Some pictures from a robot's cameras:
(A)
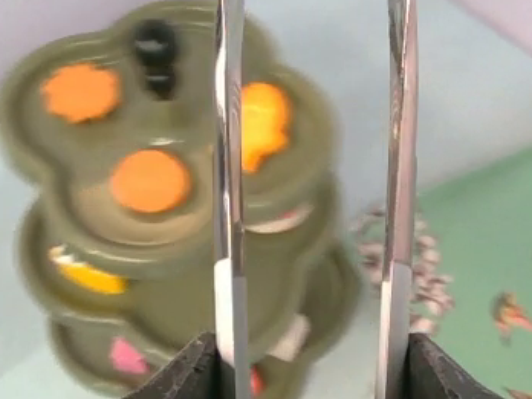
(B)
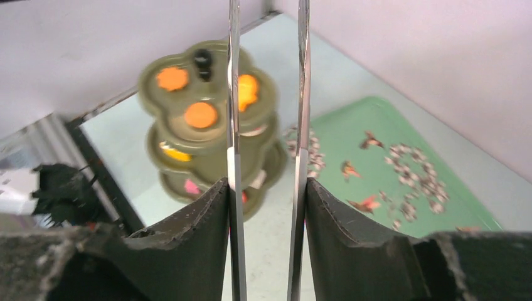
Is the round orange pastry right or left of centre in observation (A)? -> left
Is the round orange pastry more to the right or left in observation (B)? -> left
